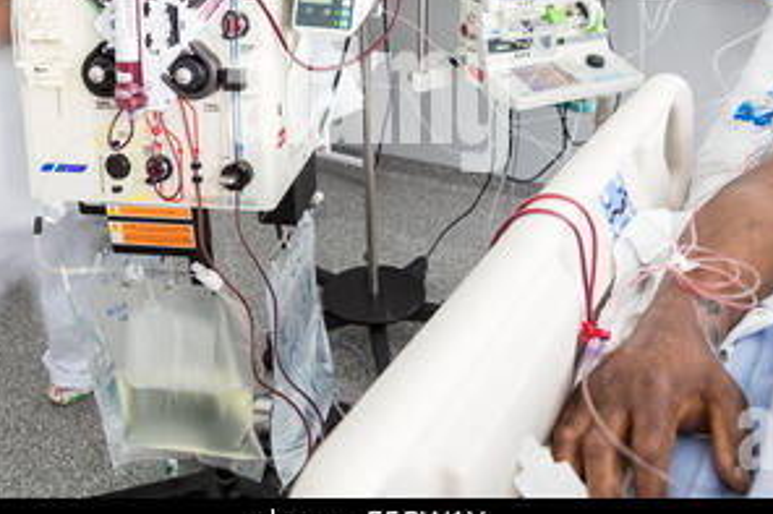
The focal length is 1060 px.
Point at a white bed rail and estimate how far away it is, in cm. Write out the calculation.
Location: (507, 332)
Opposite edges: (377, 494), (690, 92)
Size in the image = sqrt((690 - 377)**2 + (494 - 92)**2) = 509 px
Physical size ~ 50.0 cm
Depth = focal length * physical size / size in the image = 1060 * 50.0 / 509 = 104.1 cm
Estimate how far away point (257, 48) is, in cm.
158.9
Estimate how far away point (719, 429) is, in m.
1.056
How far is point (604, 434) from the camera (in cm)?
104.6
